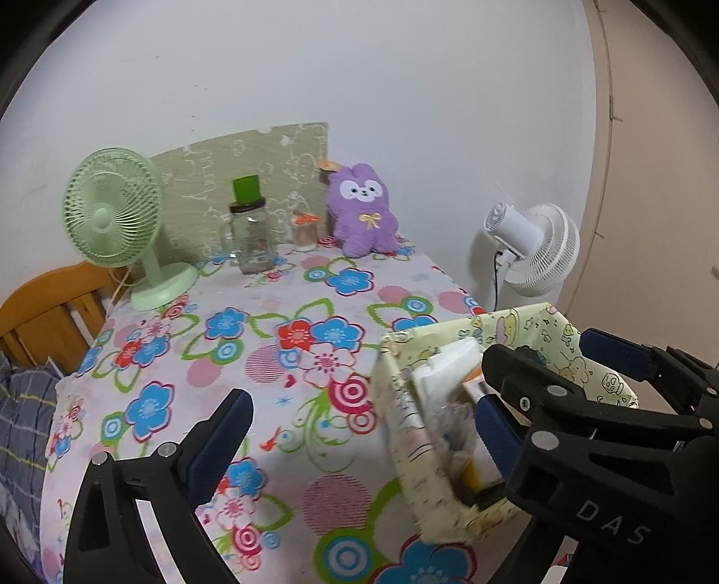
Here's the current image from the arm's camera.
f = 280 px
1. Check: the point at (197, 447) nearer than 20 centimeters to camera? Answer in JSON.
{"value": true}
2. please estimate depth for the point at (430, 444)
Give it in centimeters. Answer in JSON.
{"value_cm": 14.0}
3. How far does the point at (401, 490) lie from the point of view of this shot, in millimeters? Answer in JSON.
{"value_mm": 202}
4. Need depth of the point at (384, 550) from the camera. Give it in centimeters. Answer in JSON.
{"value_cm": 15.8}
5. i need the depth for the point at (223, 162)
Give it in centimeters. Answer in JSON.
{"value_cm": 48.9}
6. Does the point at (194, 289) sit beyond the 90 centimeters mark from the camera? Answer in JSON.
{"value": false}
